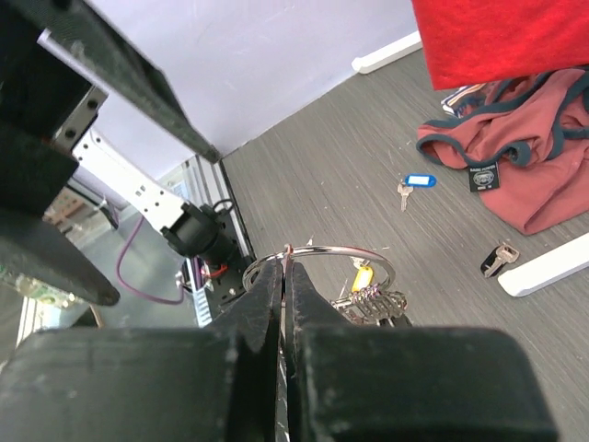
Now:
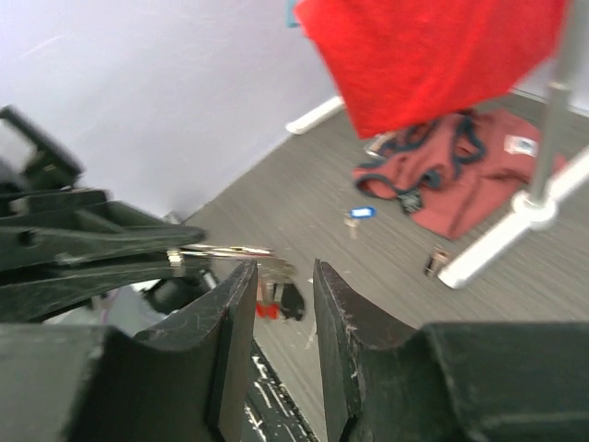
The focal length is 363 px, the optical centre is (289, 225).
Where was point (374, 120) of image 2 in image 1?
[458, 66]
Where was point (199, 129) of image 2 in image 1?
[250, 55]
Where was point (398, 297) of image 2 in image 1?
[440, 291]
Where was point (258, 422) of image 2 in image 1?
hidden
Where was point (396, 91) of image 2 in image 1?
[497, 28]
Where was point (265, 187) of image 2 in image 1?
[314, 132]
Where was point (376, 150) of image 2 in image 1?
[454, 105]
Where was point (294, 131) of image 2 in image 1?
[358, 69]
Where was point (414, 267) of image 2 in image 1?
[469, 259]
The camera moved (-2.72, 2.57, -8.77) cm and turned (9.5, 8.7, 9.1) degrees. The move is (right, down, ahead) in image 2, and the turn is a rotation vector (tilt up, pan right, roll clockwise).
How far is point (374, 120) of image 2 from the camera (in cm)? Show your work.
Match in image 1: (458, 66)
Lens distortion: small
With the camera's turn undone = (458, 66) rotated by (-9.5, -8.7, -9.1) degrees = (368, 122)
Disparity in x = 368 - 374 = -6 px, too small to triangulate
Depth ≈ 59.5 cm
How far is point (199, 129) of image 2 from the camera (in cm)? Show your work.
Match in image 1: (250, 55)
Lens distortion: small
With the camera's turn undone = (250, 55) rotated by (-9.5, -8.7, -9.1) degrees = (176, 132)
Disparity in x = 176 - 199 = -23 px
Pixels from centre = 176 - 289 = -113 px
Depth = (focal length * move right - pixels from centre * move ahead) / disparity = (363 * (-2.72) - (-113) * (-8.77)) / (-23) = (-987.36 - 991.01) / (-23) = -1978.37 / (-23) = 86.0 cm
